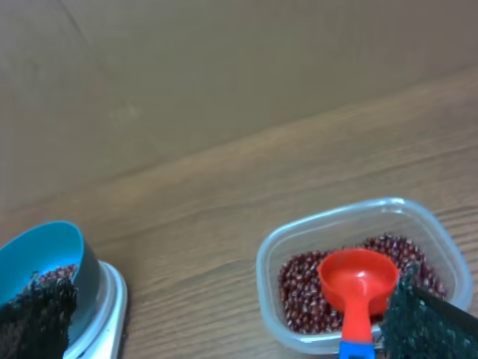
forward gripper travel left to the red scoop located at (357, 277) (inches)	6
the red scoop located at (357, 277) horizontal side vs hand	right
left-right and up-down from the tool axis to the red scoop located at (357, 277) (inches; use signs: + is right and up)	4, -5
